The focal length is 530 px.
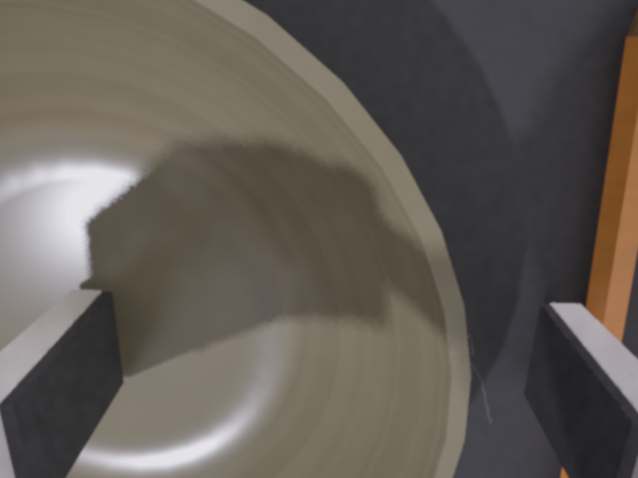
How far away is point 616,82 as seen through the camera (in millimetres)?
99

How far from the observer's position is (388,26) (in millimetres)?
97

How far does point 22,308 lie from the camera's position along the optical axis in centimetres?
11.4

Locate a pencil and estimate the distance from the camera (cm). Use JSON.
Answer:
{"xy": [630, 162], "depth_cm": 9.6}

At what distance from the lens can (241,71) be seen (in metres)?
0.08

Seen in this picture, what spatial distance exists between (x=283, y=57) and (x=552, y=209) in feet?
0.23

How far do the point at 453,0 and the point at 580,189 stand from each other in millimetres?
45

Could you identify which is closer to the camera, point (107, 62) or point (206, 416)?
point (107, 62)

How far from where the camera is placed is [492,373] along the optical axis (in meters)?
0.12

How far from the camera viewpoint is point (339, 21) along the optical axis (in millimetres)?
97

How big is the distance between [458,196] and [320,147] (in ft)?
0.13

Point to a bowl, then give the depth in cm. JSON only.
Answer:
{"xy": [206, 241], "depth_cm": 10.8}

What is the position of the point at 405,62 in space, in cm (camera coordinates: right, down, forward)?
(1.6, -3.3, 9.9)

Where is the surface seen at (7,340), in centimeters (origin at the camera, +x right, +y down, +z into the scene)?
(-6.8, 2.2, 11.7)

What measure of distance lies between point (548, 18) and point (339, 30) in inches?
1.51

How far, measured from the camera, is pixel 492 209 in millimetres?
108

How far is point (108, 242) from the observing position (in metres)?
0.11

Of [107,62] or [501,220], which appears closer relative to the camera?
[107,62]
